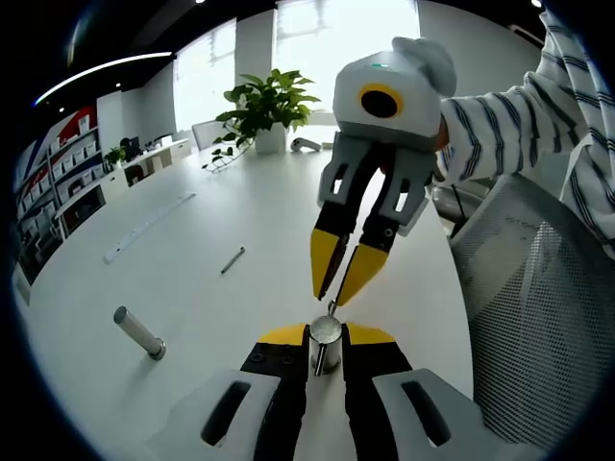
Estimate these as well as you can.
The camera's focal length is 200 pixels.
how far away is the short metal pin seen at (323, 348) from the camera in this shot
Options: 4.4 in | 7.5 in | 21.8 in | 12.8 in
4.4 in
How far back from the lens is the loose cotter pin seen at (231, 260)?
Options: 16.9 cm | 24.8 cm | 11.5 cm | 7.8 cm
24.8 cm
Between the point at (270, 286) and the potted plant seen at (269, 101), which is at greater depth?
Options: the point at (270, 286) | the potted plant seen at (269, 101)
the potted plant seen at (269, 101)
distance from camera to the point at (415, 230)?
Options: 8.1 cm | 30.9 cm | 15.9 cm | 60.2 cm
30.9 cm
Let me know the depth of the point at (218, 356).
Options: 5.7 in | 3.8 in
5.7 in
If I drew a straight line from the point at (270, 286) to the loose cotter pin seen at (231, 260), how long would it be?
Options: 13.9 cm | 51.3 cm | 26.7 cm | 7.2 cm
7.2 cm
